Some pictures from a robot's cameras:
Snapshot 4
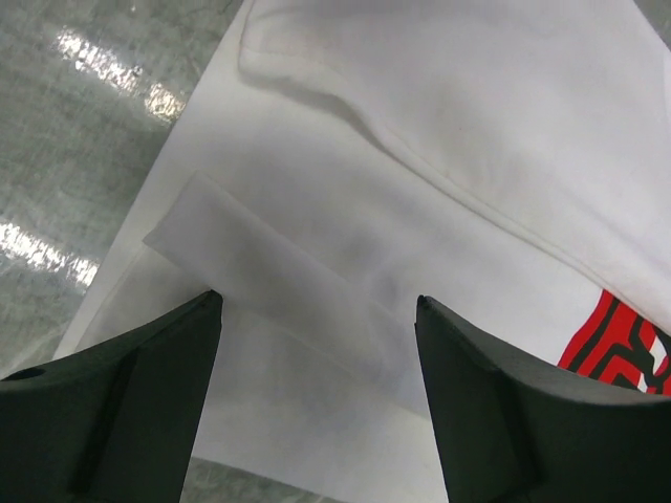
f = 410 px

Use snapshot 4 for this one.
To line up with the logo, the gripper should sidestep right.
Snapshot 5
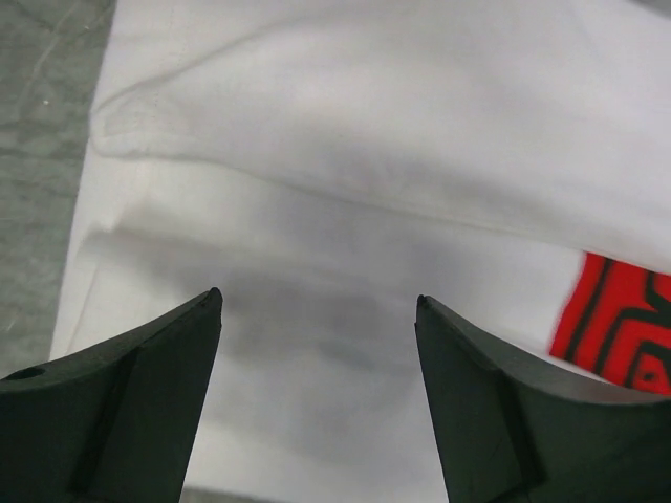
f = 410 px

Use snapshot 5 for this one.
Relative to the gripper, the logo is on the right.
